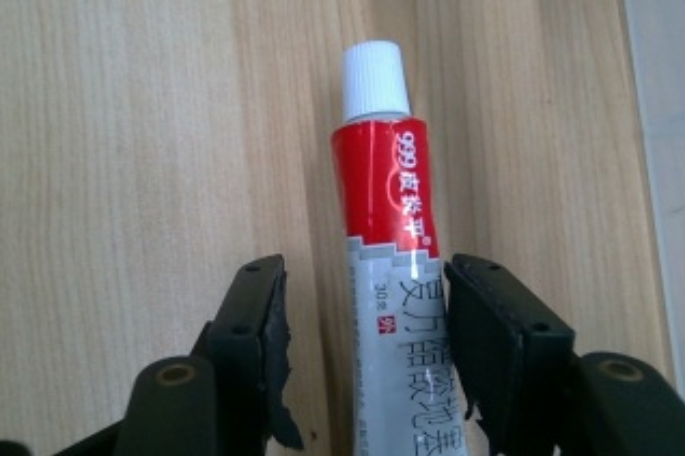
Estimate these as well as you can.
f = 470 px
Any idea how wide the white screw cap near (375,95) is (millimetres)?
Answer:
13 millimetres, roughly.
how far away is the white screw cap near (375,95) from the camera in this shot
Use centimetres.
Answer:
9.9 centimetres, roughly.
